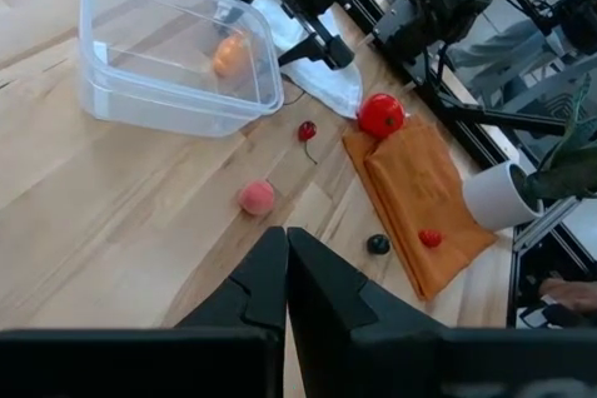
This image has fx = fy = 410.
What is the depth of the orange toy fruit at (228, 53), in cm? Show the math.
Physical size ≈ 3.7 cm
Endpoints: (222, 41), (239, 73)
Size in pixels = sqrt((239 - 222)^2 + (73 - 41)^2) = 36 px
Depth = focal length * physical size / size in pixels = 410 * 3.7 / 36 = 42.1 cm
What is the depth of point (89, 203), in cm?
31.6
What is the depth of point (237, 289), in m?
0.070
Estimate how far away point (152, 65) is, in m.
0.404
